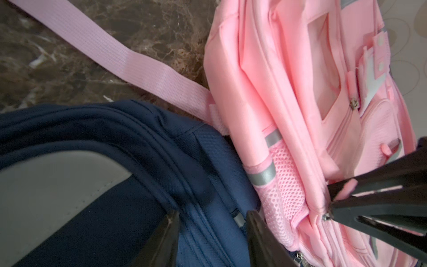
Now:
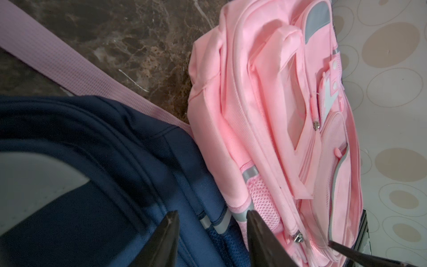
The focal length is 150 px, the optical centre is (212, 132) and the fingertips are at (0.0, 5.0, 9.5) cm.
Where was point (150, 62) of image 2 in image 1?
[178, 64]
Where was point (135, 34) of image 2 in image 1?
[163, 39]
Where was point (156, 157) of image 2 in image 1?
[187, 154]
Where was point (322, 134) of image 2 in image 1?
[364, 120]
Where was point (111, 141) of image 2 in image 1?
[147, 139]
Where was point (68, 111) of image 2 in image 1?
[110, 114]
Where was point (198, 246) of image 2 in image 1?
[233, 244]
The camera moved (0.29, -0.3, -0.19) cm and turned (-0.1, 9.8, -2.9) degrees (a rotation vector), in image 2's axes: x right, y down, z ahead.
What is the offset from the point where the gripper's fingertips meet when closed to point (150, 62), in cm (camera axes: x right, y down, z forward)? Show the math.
Same point in image 1: (178, 64)
Lens distortion: small
Corrected for the turn = (178, 64) rotated by (0.1, -9.8, 2.9) degrees = (153, 58)
Parallax in y = 58 - 62 = -4 px, too small to triangulate
Estimated depth ≈ 14.2 cm
Right of the camera ≈ -5.8 cm
Down from the camera ≈ -6.3 cm
Offset = (right, down, depth) - fingertips = (-5.8, -6.3, 14.2) - (0.0, 5.0, 9.5) = (-5.8, -11.3, 4.7) cm
Would the fingertips close on that exact spot? no
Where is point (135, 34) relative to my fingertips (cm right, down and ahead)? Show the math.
Same point in image 1: (163, 39)
Lens distortion: small
Corrected for the turn = (163, 39) rotated by (0.1, -9.8, 2.9) degrees = (138, 29)
Parallax in y = 29 - 34 = -5 px, too small to triangulate
Estimated depth ≈ 13.6 cm
Right of the camera ≈ -7.0 cm
Down from the camera ≈ -8.4 cm
Offset = (right, down, depth) - fingertips = (-7.0, -8.4, 13.6) - (0.0, 5.0, 9.5) = (-7.0, -13.4, 4.1) cm
Would the fingertips close on that exact spot? no
